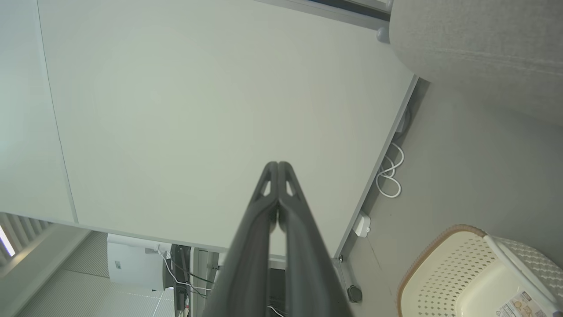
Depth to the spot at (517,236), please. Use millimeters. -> Looks like 394 mm.
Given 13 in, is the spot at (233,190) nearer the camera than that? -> no
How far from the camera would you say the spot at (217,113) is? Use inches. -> Roughly 28.1 in.
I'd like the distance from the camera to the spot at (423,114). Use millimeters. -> It's 704 mm away.
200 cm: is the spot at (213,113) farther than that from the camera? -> no
